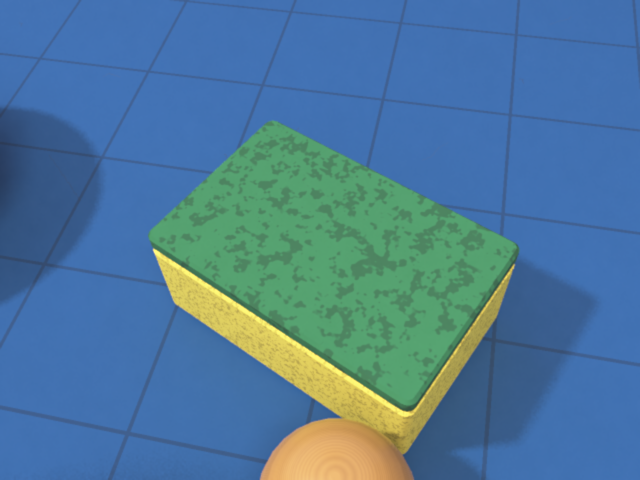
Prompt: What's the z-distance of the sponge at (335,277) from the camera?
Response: about 18.7 cm

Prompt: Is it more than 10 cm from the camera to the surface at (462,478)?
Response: yes

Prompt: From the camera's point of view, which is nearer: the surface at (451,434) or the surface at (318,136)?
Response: the surface at (451,434)

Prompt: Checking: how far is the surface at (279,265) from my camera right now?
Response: about 19.0 cm

